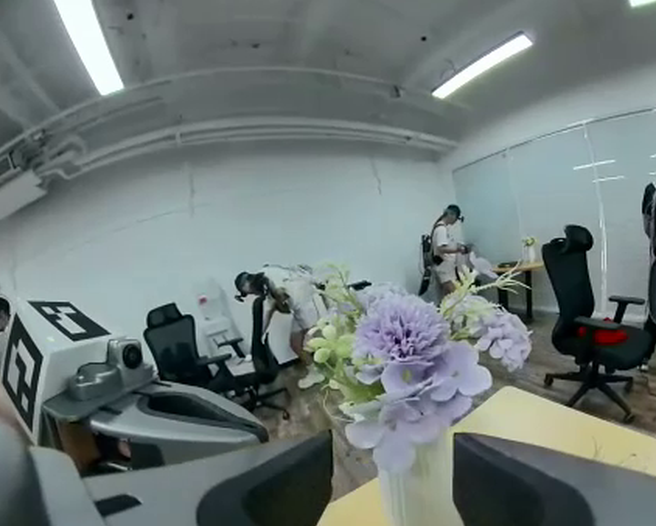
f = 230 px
Point column 499, row 400 has a depth from the camera of 0.4 m.
The camera is separated from point column 255, row 410 by 2.2 m.
Straight-line distance, point column 313, row 196 to point column 389, row 196: 1.2 m.
From the lens, point column 373, row 274 is about 3.6 m away.
Measured point to point, point column 294, row 126 and point column 255, row 410 are 3.3 m apart.
